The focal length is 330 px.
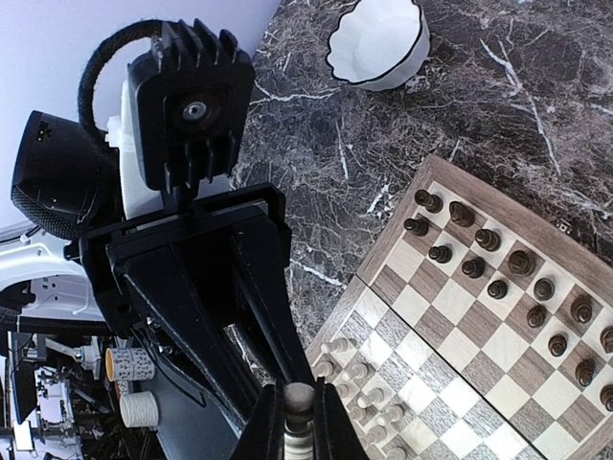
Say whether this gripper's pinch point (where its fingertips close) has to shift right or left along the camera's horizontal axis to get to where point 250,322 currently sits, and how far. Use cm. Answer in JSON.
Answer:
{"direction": "left", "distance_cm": 2.2}

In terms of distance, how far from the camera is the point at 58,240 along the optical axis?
0.228 meters

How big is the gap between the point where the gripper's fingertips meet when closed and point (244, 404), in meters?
0.019

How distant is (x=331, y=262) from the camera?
392 mm

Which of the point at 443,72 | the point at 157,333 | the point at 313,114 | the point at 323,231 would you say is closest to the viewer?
the point at 157,333

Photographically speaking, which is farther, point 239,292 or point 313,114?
point 313,114

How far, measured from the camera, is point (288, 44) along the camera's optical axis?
1.713ft

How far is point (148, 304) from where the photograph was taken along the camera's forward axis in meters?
0.108

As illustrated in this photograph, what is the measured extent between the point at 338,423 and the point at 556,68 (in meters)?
0.342

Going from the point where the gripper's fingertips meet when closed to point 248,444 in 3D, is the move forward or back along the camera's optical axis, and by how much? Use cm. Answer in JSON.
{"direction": "back", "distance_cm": 3.2}

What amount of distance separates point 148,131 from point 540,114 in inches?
12.33

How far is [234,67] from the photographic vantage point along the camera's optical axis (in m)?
0.082

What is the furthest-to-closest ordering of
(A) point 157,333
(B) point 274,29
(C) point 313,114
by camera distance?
(B) point 274,29 → (C) point 313,114 → (A) point 157,333

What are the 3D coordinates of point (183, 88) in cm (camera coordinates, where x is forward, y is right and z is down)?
(7.9, -3.1, -3.8)

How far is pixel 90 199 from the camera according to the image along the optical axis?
162mm

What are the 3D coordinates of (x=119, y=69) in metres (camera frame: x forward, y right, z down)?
(0.512, -0.340, -0.307)

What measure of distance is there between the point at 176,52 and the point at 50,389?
163.39 inches

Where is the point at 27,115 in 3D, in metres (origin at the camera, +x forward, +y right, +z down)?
(0.444, -0.506, -0.216)

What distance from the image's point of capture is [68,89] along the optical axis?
473 mm

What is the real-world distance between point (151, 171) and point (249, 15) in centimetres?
65.2

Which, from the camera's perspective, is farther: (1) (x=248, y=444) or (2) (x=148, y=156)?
(2) (x=148, y=156)

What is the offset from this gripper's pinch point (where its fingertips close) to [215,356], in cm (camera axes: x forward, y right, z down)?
(0.9, -2.8, -1.0)

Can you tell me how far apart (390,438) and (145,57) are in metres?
0.346

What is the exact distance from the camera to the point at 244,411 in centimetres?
9.7

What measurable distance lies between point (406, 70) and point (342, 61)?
9.8 cm

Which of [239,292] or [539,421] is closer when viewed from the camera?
[239,292]

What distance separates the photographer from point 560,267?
0.634 ft
